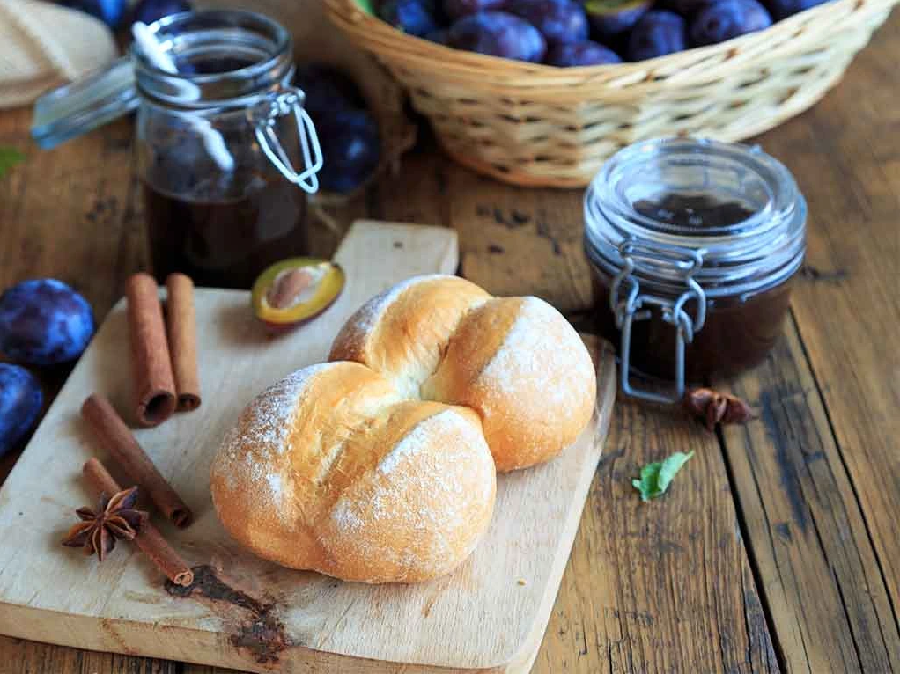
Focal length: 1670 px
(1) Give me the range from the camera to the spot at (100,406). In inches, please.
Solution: ~28.8 inches
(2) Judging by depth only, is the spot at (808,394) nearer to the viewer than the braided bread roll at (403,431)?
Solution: nope
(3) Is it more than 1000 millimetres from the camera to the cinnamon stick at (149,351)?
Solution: nope
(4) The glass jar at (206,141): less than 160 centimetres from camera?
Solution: yep
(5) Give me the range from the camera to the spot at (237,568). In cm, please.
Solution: ~66.3 centimetres
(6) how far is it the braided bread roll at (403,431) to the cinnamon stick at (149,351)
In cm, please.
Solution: ~15.8 centimetres
